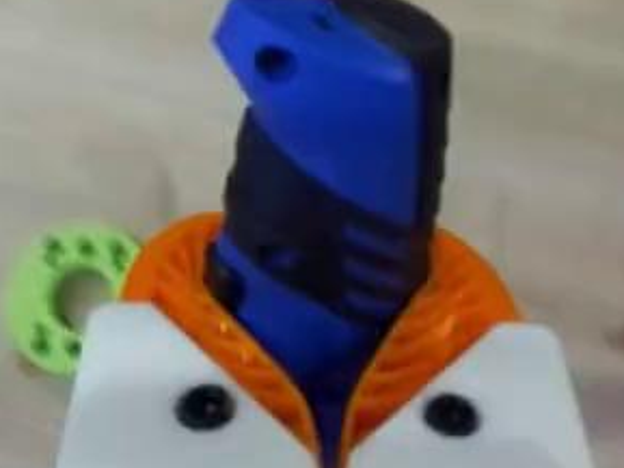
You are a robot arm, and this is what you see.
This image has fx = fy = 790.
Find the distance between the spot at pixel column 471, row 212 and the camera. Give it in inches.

19.6 inches

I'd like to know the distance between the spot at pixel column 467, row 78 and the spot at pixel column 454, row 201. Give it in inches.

3.4 inches

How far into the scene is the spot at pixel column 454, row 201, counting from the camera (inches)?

19.7 inches

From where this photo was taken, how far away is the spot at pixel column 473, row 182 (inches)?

19.8 inches

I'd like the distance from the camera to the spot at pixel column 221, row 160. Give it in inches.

20.0 inches

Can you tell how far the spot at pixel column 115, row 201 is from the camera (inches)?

19.7 inches

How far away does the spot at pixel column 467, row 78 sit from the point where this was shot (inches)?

20.5 inches

